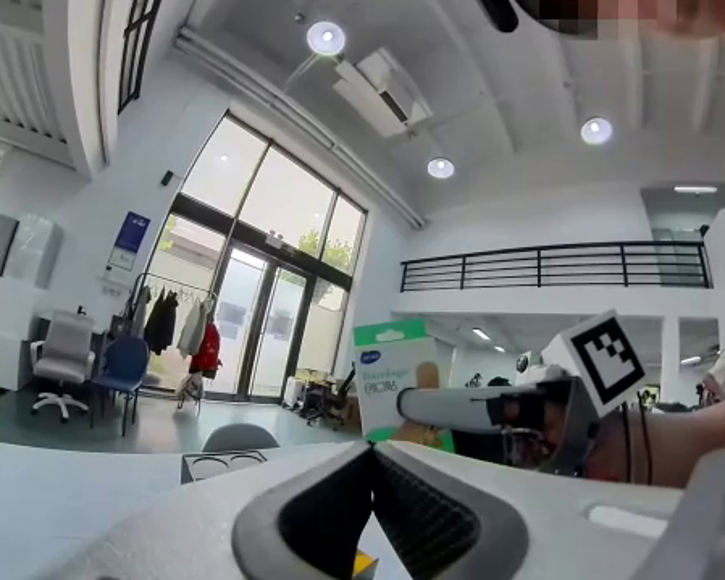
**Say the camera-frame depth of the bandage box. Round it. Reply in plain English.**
The depth is 0.2 metres.

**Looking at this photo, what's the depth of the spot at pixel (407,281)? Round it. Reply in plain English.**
Depth: 5.8 metres.

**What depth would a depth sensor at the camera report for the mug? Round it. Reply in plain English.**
I can't answer that: there isn't a mug in the photo.

